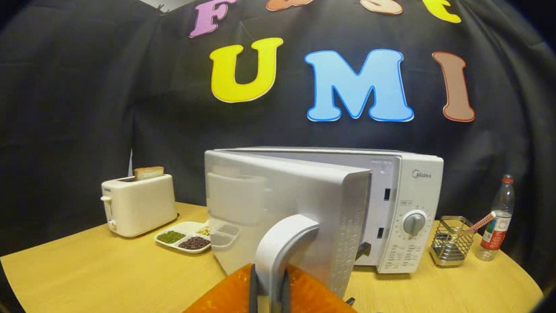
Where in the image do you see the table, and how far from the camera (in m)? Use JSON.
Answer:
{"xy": [103, 285], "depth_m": 0.233}

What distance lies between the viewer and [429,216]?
274mm

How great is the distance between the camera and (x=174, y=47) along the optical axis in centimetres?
87.5

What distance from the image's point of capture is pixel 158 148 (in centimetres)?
87.0

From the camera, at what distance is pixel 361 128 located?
2.098ft

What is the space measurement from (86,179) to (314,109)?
94.2 centimetres

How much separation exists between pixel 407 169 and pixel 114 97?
3.623 ft

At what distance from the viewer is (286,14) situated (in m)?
0.730

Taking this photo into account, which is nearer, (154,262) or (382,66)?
(154,262)

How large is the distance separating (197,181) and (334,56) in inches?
28.95

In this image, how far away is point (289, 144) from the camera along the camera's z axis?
2.341ft

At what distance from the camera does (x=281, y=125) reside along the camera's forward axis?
72.2 cm

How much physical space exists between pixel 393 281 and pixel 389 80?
636 millimetres

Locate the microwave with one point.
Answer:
[318,211]

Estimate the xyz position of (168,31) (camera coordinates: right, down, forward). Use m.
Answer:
(-0.574, -0.804, 0.896)

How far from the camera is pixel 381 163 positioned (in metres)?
0.320

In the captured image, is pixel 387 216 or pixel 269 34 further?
pixel 269 34

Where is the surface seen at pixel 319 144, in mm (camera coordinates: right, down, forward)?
(129, -46, 683)
